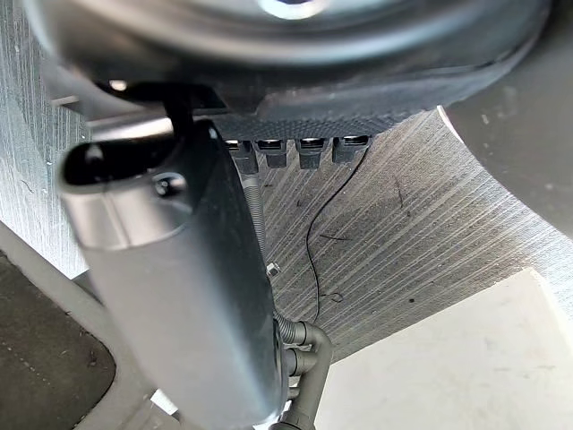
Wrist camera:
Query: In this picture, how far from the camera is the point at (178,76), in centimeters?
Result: approx. 4.9 cm
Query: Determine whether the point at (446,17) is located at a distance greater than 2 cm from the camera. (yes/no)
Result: yes
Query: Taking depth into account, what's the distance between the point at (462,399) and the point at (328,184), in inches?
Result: approx. 20.8 in
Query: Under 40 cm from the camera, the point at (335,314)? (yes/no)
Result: no
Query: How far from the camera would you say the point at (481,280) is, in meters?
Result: approx. 0.662 m
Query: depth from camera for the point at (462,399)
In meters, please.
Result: approx. 0.541 m
